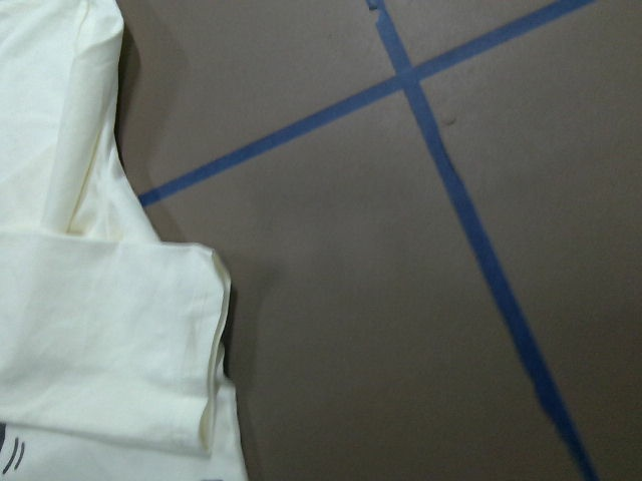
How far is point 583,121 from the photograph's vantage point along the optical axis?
23.8 centimetres

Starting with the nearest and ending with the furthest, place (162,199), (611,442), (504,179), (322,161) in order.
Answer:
(611,442) → (504,179) → (322,161) → (162,199)

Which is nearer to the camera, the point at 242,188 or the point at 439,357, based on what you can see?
the point at 439,357

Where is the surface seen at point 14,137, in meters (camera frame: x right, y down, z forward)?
(-0.245, -0.081, 0.368)

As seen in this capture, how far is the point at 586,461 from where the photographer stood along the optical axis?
20.7cm

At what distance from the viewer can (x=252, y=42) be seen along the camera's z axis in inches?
12.37

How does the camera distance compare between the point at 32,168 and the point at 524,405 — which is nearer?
the point at 524,405

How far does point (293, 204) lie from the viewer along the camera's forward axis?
0.279 meters

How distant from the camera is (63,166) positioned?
0.313 metres

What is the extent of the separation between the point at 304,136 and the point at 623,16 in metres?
0.184

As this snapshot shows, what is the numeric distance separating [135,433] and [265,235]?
138 mm

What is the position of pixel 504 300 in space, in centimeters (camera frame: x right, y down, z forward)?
(9.1, 3.1, 23.2)

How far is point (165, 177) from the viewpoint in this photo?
314 millimetres

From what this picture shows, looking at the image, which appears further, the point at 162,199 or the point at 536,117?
the point at 162,199

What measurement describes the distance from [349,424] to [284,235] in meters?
0.111

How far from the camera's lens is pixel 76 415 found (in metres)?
0.285

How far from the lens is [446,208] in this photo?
250 millimetres

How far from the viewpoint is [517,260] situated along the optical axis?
23.4 cm

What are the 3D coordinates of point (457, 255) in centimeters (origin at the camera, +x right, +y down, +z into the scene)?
(7.1, 0.8, 24.3)

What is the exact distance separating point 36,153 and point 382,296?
0.953ft

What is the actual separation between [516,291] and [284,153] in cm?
15.5

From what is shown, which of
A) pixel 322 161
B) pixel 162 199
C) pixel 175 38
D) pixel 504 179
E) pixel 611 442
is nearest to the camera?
pixel 611 442

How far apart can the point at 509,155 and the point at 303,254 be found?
0.408ft
